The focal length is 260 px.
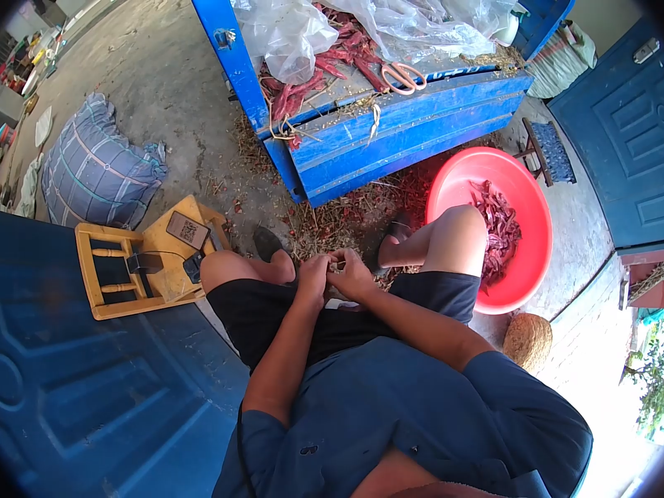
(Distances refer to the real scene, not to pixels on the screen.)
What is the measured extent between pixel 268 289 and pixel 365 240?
1.923ft

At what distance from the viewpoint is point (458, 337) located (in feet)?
1.223

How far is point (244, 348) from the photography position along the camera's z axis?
18.84 inches

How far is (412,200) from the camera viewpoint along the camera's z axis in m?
1.020

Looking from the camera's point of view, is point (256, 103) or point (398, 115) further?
point (398, 115)

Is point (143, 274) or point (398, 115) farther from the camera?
point (143, 274)

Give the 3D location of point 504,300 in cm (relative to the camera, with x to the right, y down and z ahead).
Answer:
(71.3, 21.5, 86.6)

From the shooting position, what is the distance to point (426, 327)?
1.347ft

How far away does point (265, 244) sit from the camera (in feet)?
3.068

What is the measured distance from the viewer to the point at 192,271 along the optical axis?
66.1cm

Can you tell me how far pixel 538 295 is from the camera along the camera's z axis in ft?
3.419

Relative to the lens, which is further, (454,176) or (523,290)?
(454,176)

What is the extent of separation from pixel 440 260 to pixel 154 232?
2.842 feet

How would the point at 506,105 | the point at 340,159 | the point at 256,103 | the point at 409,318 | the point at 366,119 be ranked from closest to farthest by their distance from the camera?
1. the point at 256,103
2. the point at 409,318
3. the point at 366,119
4. the point at 340,159
5. the point at 506,105

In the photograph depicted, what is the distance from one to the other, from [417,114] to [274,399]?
0.671 meters

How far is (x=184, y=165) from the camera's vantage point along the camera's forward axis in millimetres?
1044

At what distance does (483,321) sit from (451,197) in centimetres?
60.0

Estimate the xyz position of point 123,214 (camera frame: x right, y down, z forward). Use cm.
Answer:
(-110.2, -18.1, 100.0)

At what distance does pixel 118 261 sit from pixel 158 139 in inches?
33.69

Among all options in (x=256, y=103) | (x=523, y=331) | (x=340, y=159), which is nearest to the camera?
(x=256, y=103)

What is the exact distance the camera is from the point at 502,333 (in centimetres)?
102.2

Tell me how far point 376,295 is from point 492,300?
0.718 m

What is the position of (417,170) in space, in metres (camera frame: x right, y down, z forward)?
(0.369, -0.340, 1.023)
